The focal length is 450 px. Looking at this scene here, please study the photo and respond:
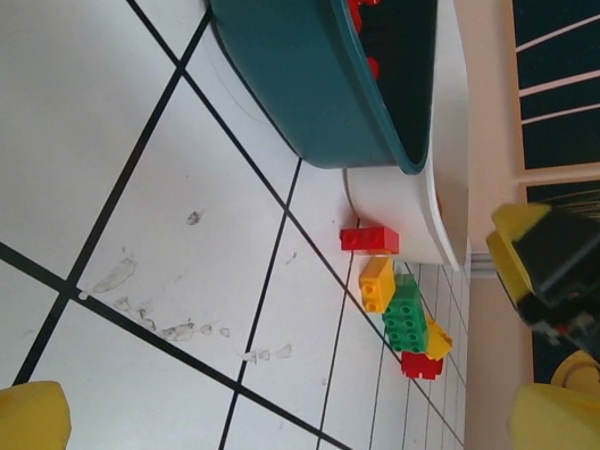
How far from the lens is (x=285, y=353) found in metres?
0.243

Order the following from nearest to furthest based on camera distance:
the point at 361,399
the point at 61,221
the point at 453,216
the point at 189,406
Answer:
the point at 61,221 → the point at 189,406 → the point at 361,399 → the point at 453,216

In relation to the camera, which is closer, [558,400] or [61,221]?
[558,400]

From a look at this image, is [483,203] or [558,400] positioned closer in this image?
[558,400]

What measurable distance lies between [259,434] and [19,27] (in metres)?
0.193

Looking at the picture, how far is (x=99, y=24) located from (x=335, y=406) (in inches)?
10.11

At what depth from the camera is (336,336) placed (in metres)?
0.306

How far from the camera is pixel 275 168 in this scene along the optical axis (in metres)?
0.246

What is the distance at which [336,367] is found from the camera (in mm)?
303

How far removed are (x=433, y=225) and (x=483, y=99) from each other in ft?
1.362

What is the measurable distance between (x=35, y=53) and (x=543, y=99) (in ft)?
2.164

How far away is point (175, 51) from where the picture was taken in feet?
0.591

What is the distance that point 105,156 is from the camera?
0.146 metres

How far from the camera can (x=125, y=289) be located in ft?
0.492

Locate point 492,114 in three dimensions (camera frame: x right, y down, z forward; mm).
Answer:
(279, -160, 667)

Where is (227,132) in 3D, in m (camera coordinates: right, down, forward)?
(-0.033, -0.043, 0.208)

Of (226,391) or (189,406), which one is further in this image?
(226,391)

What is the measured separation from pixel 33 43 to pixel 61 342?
8.7 centimetres

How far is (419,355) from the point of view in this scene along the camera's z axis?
1.439 ft

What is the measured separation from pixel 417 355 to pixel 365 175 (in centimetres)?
21.1

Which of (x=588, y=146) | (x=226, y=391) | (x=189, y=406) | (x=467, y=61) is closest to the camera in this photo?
(x=189, y=406)

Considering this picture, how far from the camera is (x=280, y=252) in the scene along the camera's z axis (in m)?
0.245

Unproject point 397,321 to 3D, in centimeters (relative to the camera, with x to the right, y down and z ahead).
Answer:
(8.5, 8.4, 39.3)
